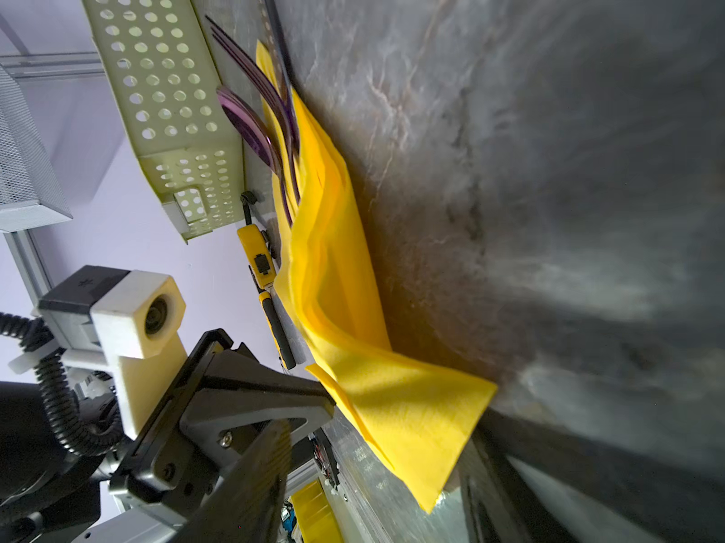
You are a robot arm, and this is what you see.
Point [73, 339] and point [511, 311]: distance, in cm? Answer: 19.1 cm.
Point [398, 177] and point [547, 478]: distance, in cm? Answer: 8.0 cm.
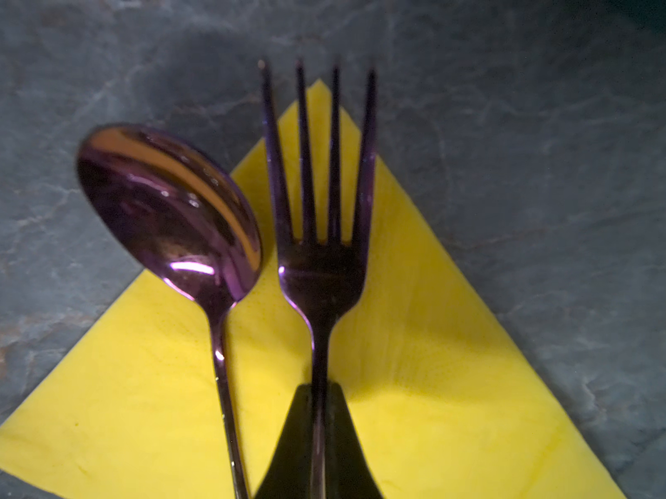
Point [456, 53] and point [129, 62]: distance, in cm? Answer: 7.6 cm.
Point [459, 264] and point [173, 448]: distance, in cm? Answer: 13.6 cm.
